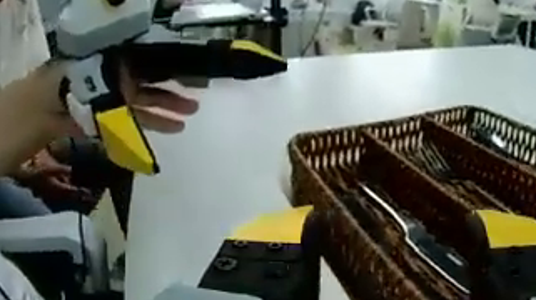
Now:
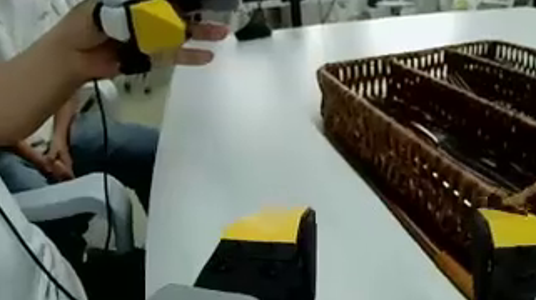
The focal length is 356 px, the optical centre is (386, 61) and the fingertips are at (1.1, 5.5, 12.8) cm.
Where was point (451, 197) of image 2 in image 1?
out of view
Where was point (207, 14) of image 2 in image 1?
[177, 86]
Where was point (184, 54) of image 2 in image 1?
[155, 120]
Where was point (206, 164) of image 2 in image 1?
[178, 234]
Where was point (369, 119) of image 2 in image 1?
[337, 217]
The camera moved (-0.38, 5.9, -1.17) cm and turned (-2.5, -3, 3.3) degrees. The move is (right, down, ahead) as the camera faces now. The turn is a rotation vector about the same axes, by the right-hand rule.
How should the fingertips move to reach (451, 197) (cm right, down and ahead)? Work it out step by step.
Match in image 1: out of view, so can't triangulate
Depth by eye ~ 16.7 cm
Right of the camera ~ 3.3 cm
Down from the camera ~ 6.9 cm
Offset = (right, down, depth) - fingertips = (3.3, 6.9, 16.7) - (1.1, 5.5, 12.8) = (2.2, 1.4, 3.9) cm
Would closing now pinch that exact spot? no
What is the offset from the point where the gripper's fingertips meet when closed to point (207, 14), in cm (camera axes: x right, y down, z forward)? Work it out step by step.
Match in image 1: (177, 86)
Lens distortion: too large to triangulate
Depth by eye ~ 28.0 cm
Right of the camera ~ -15.6 cm
Down from the camera ~ -4.1 cm
Offset = (right, down, depth) - fingertips = (-15.6, -4.1, 28.0) - (1.1, 5.5, 12.8) = (-16.7, -9.6, 15.2) cm
Would closing now pinch that exact spot? no
